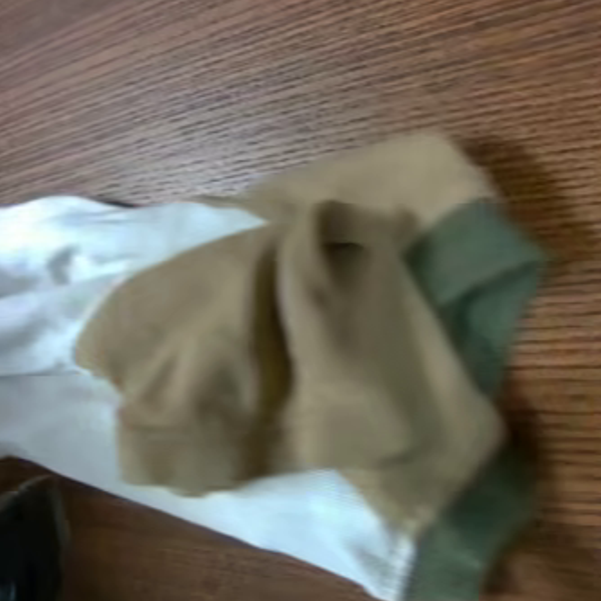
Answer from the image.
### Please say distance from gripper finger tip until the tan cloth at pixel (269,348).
2.0 inches

